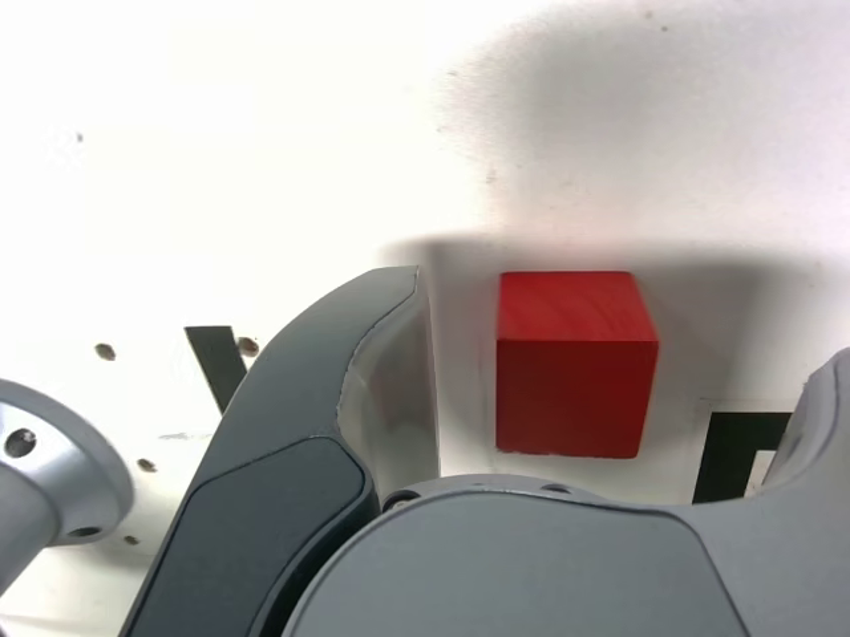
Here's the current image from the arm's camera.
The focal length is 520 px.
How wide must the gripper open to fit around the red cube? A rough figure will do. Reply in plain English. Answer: Just about 4 cm.
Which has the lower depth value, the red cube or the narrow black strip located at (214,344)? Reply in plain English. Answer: That's the red cube.
